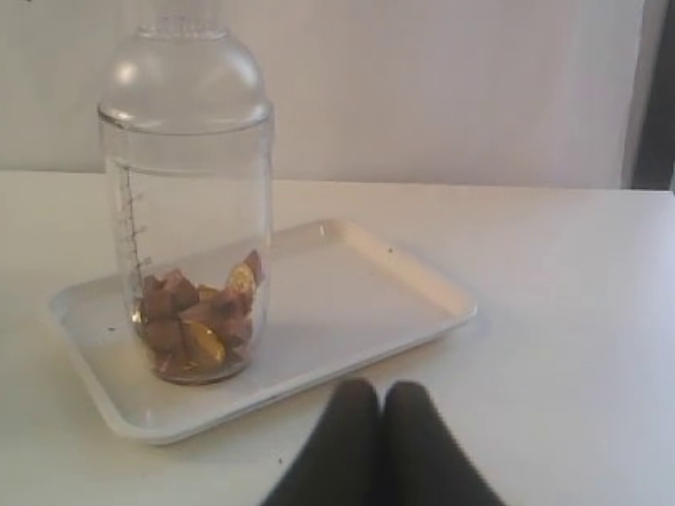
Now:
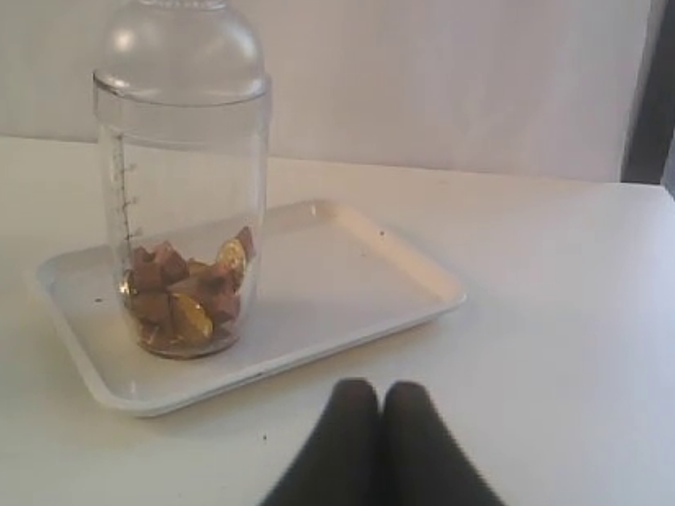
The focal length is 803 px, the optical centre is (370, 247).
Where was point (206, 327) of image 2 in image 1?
[219, 352]
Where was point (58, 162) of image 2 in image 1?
[67, 193]
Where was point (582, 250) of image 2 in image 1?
[592, 259]
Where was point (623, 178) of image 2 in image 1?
[631, 184]
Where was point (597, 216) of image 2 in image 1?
[606, 224]
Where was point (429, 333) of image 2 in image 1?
[441, 349]
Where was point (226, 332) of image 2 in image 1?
[238, 356]
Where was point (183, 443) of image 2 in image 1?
[199, 469]
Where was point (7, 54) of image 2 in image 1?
[14, 89]
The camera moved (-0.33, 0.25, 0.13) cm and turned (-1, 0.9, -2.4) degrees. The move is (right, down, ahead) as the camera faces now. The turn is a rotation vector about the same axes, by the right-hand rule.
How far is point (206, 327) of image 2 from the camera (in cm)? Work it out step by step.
In image 1: (219, 352)
Lens distortion: small
Corrected for the turn = (219, 352) rotated by (1, -0.9, 2.4) degrees = (202, 331)
Disparity in x = 202 − 206 = -4 px, too small to triangulate
Depth ≈ 44.9 cm
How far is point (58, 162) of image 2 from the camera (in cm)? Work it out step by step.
In image 1: (67, 193)
Lens distortion: small
Corrected for the turn = (67, 193) rotated by (1, -0.9, 2.4) degrees = (55, 166)
Disparity in y = 166 − 162 = 4 px, too small to triangulate
Depth ≈ 70.7 cm
